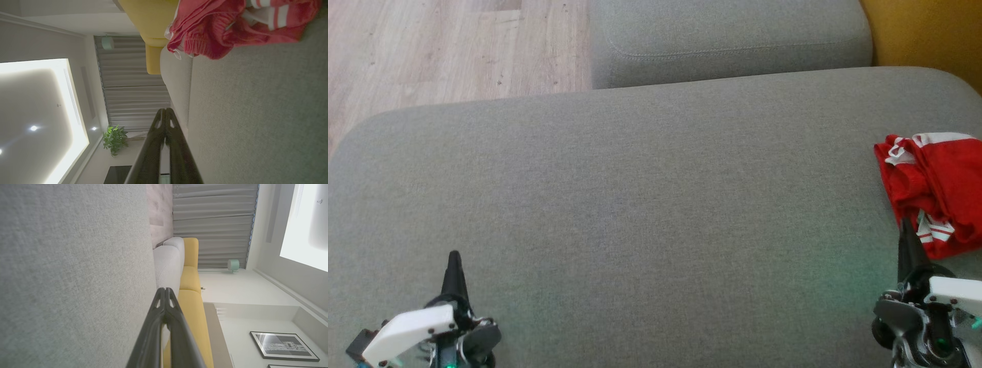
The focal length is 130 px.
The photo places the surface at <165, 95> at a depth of 4.0 m.
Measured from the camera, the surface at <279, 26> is 0.1 m away.
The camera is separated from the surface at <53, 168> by 2.2 m.
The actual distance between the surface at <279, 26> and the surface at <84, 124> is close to 3.8 m.
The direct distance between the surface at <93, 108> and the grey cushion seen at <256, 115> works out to 4.3 m.
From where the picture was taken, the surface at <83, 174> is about 2.8 m away.
